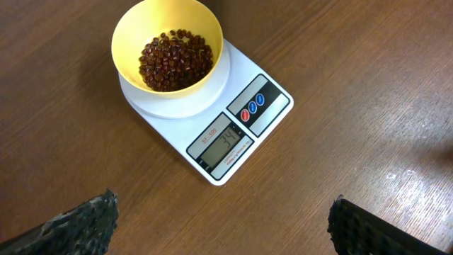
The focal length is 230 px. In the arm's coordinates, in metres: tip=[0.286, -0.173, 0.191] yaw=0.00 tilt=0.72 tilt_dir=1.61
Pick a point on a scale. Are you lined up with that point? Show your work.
Scale: pixel (216, 123)
Spot straight below the gripper: (230, 197)
Error right in the picture ≈ -0.018 m
Error up in the picture ≈ 0.088 m
Picture right, in the arm's axes = (cos(yaw), sin(yaw)) = (cos(0.00), sin(0.00)) = (1.000, 0.000)
Picture up, in the arm's axes = (-sin(yaw), cos(yaw)) = (0.000, 1.000)
Move = error right * picture right + error up * picture up = -0.018 * (1.000, 0.000) + 0.088 * (0.000, 1.000) = (-0.018, 0.088) m
Goal = tip + move = (0.286, -0.173) + (-0.018, 0.088) = (0.268, -0.085) m
Length of the move = sqrt((-0.018)^2 + 0.088^2) = 0.090 m
Lined up (within 0.02 m)? 0.090 >= 0.02, so no
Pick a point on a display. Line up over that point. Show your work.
Display: pixel (227, 140)
Spot straight below the gripper: (230, 197)
Error right in the picture ≈ -0.003 m
Error up in the picture ≈ 0.068 m
Picture right, in the arm's axes = (cos(yaw), sin(yaw)) = (cos(0.00), sin(0.00)) = (1.000, 0.000)
Picture up, in the arm's axes = (-sin(yaw), cos(yaw)) = (0.000, 1.000)
Move = error right * picture right + error up * picture up = -0.003 * (1.000, 0.000) + 0.068 * (0.000, 1.000) = (-0.003, 0.068) m
Goal = tip + move = (0.286, -0.173) + (-0.003, 0.068) = (0.283, -0.105) m
Length of the move = sqrt((-0.003)^2 + 0.068^2) = 0.068 m
Lined up already (within 0.02 m)? 0.068 >= 0.02, so no
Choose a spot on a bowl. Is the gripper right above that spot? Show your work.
Bowl: pixel (156, 16)
Spot straight below the gripper: (230, 197)
Error right in the picture ≈ -0.089 m
Error up in the picture ≈ 0.208 m
Picture right, in the arm's axes = (cos(yaw), sin(yaw)) = (cos(0.00), sin(0.00)) = (1.000, 0.000)
Picture up, in the arm's axes = (-sin(yaw), cos(yaw)) = (0.000, 1.000)
Move = error right * picture right + error up * picture up = -0.089 * (1.000, 0.000) + 0.208 * (0.000, 1.000) = (-0.089, 0.208) m
Goal = tip + move = (0.286, -0.173) + (-0.089, 0.208) = (0.197, 0.035) m
Length of the move = sqrt((-0.089)^2 + 0.208^2) = 0.226 m
Lined up (within 0.02 m)? 0.226 >= 0.02, so no
